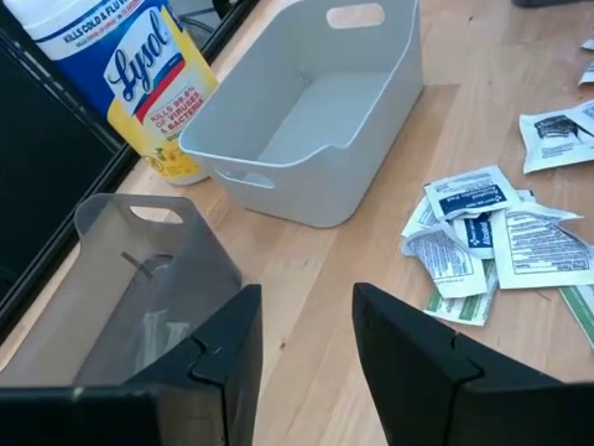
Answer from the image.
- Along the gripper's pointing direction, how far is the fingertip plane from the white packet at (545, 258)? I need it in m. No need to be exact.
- around 0.11 m
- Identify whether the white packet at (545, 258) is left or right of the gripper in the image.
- right
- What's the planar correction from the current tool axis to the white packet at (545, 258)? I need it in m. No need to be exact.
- right 0.14 m and down 0.04 m
